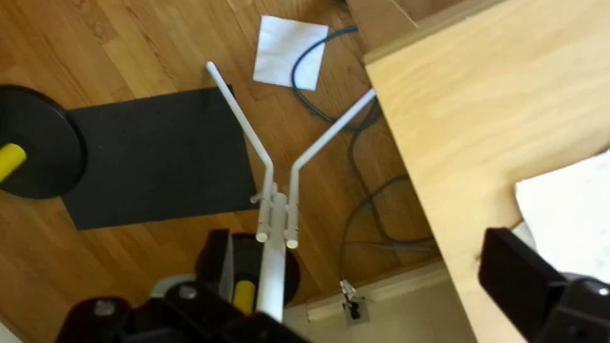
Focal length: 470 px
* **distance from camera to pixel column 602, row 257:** 21 inches
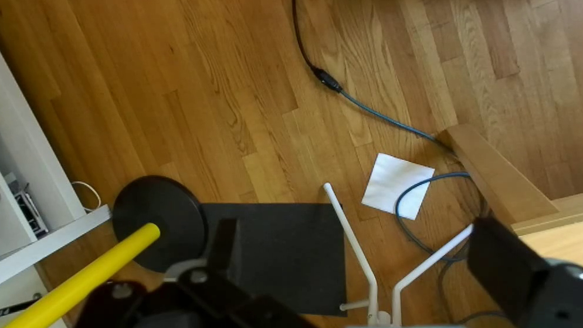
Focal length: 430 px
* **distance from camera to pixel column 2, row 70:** 54 inches
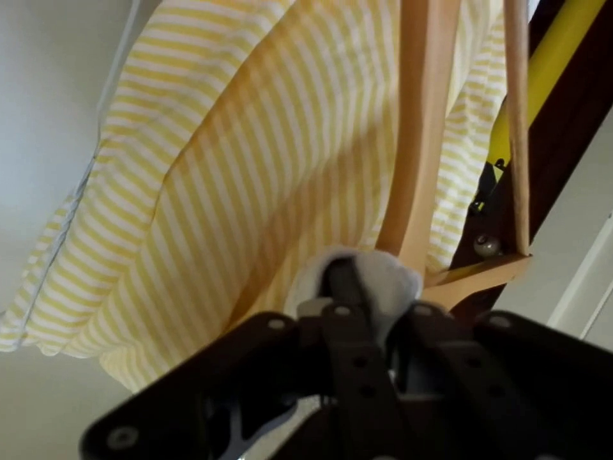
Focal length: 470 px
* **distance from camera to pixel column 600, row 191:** 33 inches
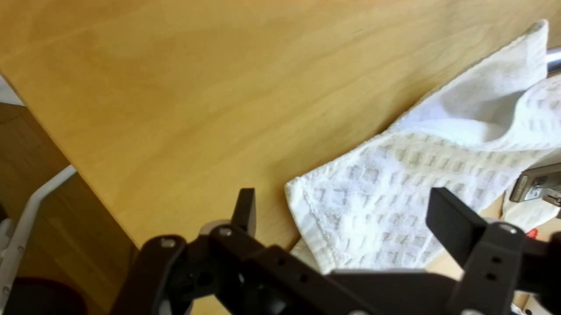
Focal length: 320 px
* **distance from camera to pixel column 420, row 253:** 11 inches
